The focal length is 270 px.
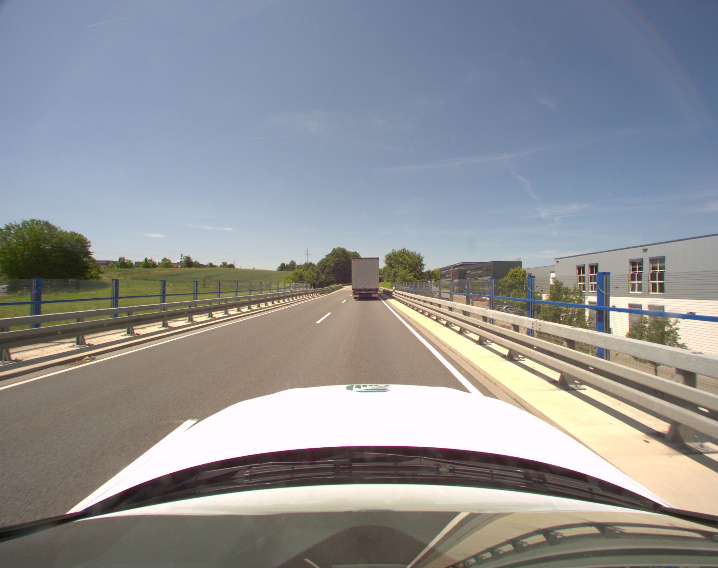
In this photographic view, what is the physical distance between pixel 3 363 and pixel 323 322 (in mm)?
7739

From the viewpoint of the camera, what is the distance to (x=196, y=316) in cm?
1176

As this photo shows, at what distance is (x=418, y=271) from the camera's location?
54886 millimetres

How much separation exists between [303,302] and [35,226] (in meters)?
86.4

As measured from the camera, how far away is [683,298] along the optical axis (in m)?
35.8

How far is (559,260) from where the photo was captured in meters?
59.9

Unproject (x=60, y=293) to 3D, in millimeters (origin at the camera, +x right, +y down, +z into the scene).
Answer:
(-69516, 2545, 61554)

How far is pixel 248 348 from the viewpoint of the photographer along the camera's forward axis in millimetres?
6458

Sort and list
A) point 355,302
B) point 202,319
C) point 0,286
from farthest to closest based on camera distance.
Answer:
point 0,286, point 355,302, point 202,319

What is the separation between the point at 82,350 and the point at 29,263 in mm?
89132

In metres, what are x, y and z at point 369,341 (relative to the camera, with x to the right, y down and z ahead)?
(0.14, 1.52, 7.01)

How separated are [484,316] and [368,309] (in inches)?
414

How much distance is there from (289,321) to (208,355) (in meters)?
5.20

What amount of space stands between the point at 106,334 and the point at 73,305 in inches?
2723

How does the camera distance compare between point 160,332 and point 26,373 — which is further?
point 160,332

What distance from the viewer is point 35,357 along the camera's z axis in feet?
17.3

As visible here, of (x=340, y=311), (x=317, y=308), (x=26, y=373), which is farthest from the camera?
(x=317, y=308)

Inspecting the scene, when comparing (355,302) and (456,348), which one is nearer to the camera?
(456,348)

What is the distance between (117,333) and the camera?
7.81 metres

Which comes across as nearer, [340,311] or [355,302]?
[340,311]

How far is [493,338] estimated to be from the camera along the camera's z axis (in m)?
5.24

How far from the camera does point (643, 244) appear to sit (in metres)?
41.2

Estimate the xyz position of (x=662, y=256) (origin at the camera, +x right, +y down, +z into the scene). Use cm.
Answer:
(4254, -362, 3826)
